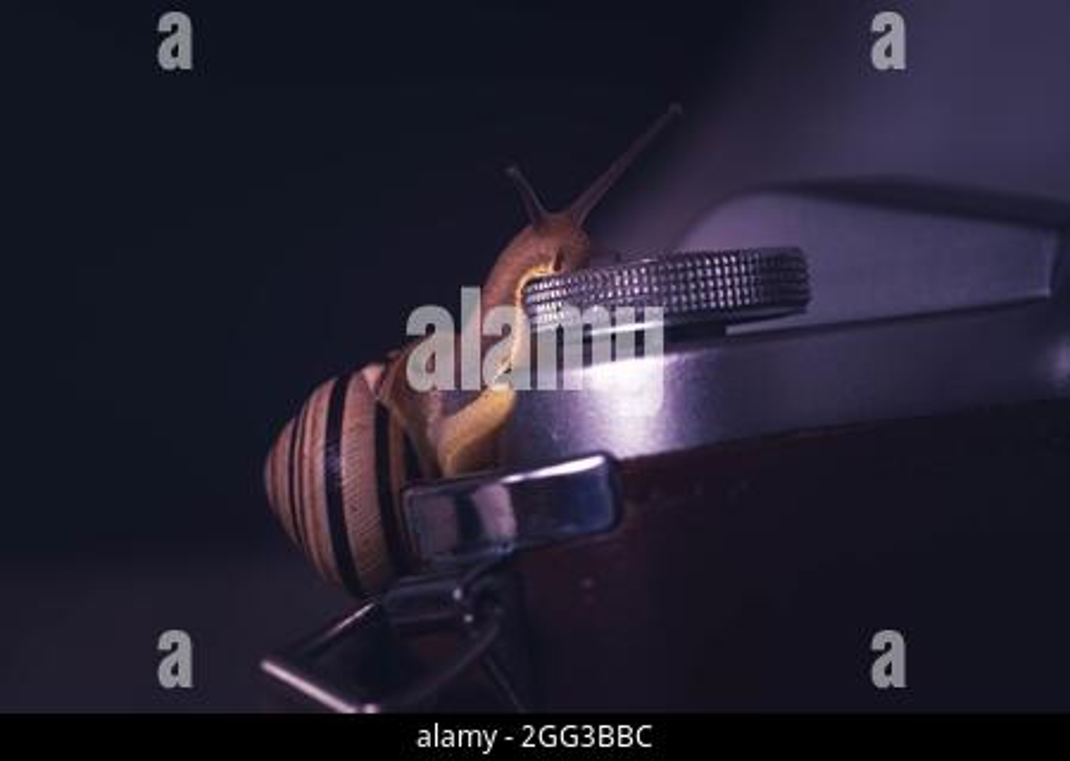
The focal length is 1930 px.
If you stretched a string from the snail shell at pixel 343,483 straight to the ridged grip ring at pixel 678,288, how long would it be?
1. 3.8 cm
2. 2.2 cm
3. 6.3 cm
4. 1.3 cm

1

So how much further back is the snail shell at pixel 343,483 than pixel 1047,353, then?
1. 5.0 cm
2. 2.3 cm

2

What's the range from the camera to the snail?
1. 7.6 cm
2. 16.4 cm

2

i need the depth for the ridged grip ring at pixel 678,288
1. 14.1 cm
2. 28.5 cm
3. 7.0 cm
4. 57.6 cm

1

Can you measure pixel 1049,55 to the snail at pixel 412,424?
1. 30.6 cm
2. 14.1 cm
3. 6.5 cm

3

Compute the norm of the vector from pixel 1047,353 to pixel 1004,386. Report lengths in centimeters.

0.4 cm

